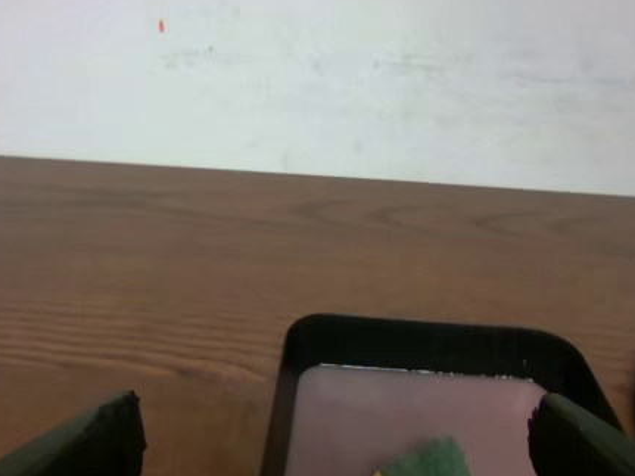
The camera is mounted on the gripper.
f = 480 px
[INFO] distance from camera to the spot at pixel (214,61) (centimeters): 54.8
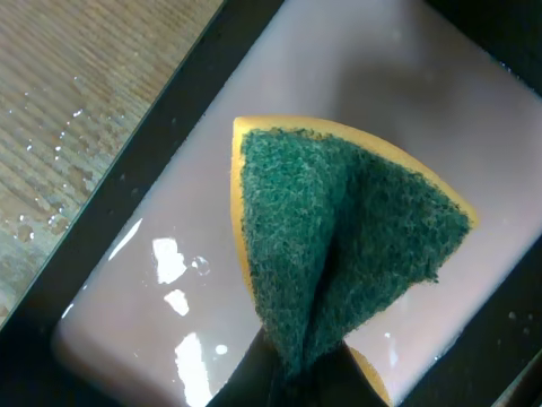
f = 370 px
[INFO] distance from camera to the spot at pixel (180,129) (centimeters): 16.8
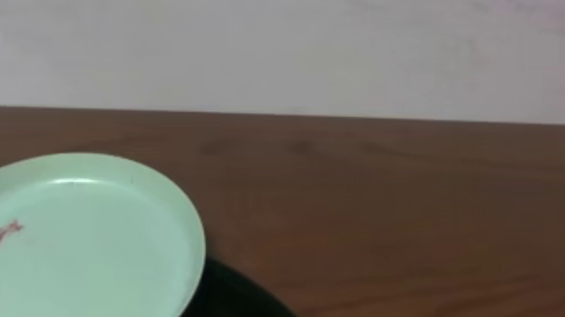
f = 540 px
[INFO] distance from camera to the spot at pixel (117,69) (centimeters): 58.3
